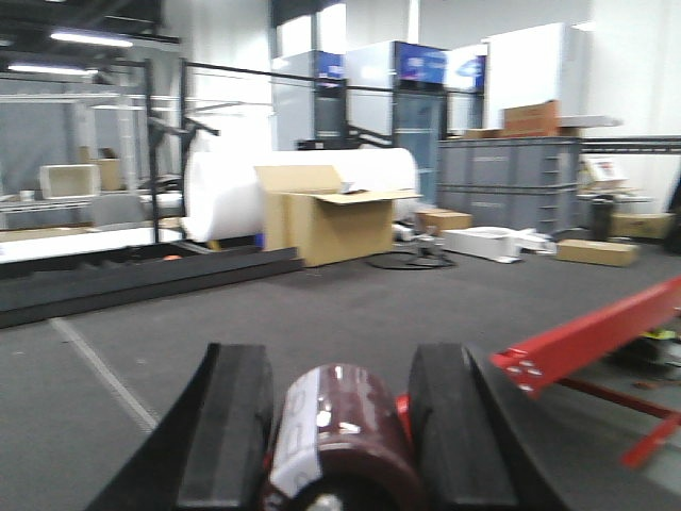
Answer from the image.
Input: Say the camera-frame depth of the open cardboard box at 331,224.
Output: 1.77 metres or so.
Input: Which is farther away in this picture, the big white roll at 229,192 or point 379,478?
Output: The big white roll at 229,192 lies farther out.
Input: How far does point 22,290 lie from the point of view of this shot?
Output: I'd estimate 1.20 metres.
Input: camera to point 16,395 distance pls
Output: Roughly 0.90 metres.
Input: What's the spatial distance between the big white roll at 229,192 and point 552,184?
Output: Just about 1.27 metres.
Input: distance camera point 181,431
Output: 0.09 metres from the camera.
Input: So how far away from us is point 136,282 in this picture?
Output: Looks like 1.40 metres.
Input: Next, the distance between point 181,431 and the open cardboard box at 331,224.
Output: roughly 1.69 metres
